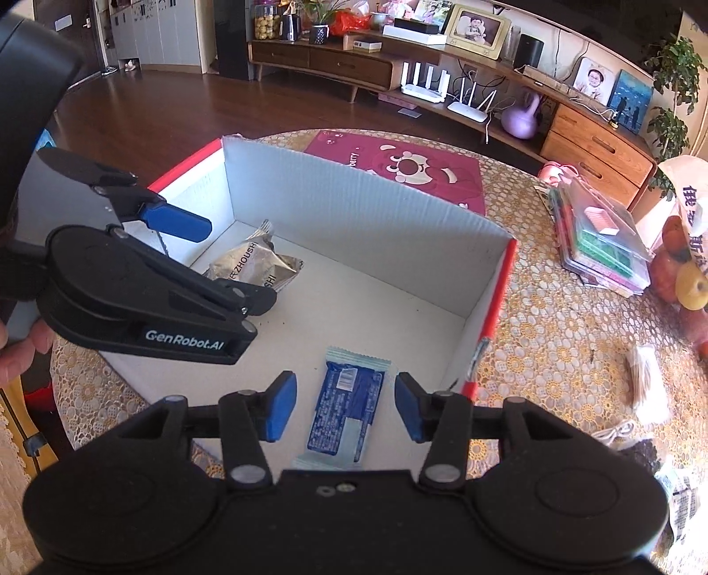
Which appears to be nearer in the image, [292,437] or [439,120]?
[292,437]

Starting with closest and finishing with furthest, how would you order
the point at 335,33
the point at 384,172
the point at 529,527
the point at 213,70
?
1. the point at 529,527
2. the point at 384,172
3. the point at 335,33
4. the point at 213,70

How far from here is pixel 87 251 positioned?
0.085 meters

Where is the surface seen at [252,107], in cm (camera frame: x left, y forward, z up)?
(57.9, 169.5, 118.3)

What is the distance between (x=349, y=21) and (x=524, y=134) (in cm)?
117.4

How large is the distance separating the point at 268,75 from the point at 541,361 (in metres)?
2.582

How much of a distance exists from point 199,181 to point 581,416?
1.407 feet

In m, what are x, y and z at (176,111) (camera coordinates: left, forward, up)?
(1.143, 1.723, 1.281)

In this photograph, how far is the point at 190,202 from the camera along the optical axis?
0.912 feet

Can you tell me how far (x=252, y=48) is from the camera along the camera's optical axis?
1.747 metres

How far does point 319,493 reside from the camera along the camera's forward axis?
0.170 ft

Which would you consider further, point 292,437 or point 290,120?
point 290,120

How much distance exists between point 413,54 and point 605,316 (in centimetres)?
170.2

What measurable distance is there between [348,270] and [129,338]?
0.814 ft

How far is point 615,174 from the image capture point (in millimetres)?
1012

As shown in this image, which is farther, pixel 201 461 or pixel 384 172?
pixel 384 172

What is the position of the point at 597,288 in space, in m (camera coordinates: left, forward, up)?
(-0.329, 0.342, 0.018)

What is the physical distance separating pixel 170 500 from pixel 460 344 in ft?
0.811

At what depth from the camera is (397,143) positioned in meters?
0.456

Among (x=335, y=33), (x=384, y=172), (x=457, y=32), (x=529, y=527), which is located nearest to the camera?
(x=529, y=527)

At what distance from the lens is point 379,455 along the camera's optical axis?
22.2cm

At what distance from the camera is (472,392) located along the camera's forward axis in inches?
5.67

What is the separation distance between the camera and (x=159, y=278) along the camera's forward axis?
0.104 meters
